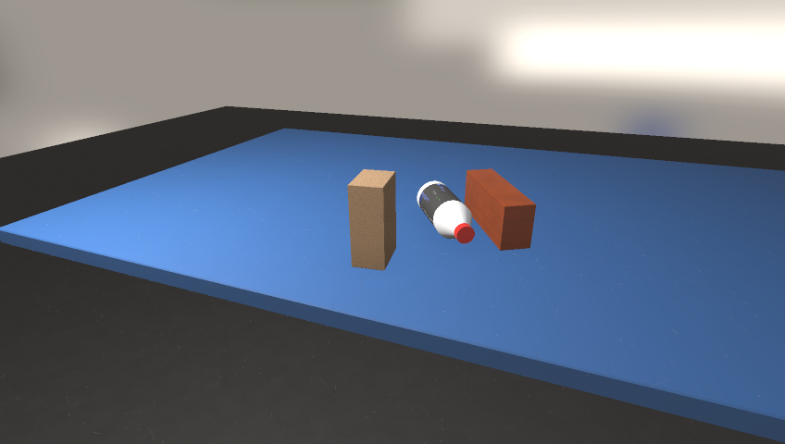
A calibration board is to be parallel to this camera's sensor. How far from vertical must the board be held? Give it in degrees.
24
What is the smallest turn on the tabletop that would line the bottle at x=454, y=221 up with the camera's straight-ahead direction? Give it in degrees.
12
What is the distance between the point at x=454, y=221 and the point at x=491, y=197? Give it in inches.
3.1
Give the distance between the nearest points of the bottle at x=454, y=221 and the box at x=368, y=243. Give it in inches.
2.8
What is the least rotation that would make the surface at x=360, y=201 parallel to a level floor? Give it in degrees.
90
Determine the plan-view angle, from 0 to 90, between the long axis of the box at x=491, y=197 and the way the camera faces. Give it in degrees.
9
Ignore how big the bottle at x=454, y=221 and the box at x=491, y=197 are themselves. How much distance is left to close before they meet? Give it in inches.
1.2
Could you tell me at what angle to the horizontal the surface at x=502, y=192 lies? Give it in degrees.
0
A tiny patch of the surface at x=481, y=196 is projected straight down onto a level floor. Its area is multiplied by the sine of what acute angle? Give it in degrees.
0
